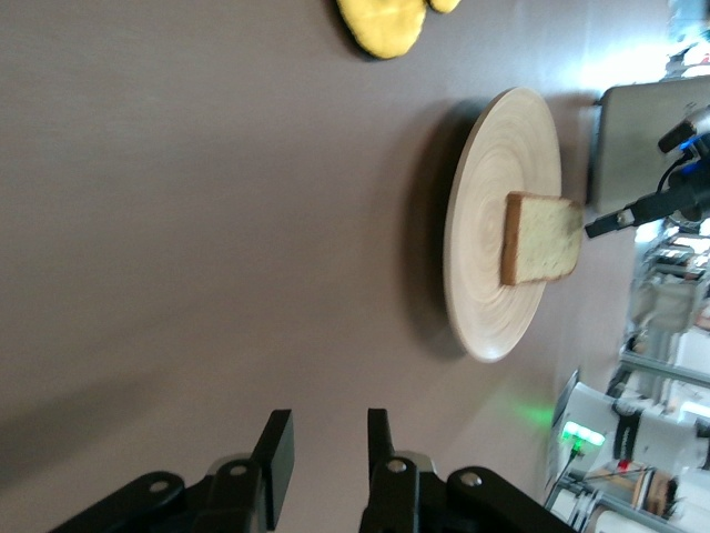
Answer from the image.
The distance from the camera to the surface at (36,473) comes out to 19.4 cm.
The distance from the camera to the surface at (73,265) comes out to 19.3 cm.
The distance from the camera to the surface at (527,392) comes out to 75.8 cm.
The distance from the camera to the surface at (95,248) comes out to 19.9 cm.
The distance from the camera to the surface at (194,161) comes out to 23.0 cm.
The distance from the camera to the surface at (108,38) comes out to 19.1 cm.
